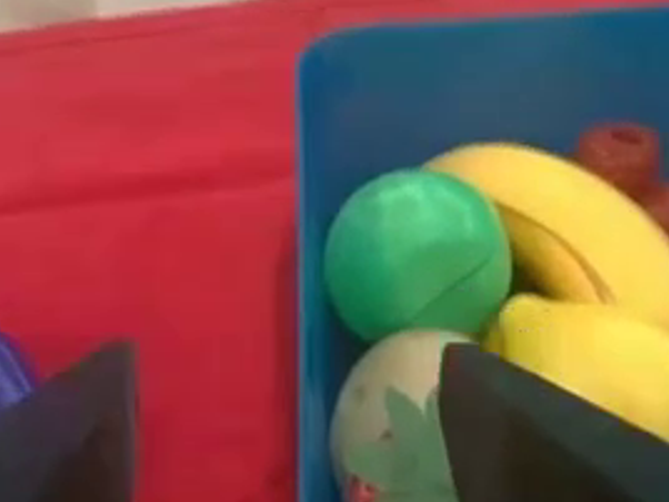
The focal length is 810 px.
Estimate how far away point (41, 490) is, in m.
0.067
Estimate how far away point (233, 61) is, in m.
0.322
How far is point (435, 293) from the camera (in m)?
0.202
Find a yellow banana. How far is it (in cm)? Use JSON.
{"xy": [595, 243], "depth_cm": 20.9}
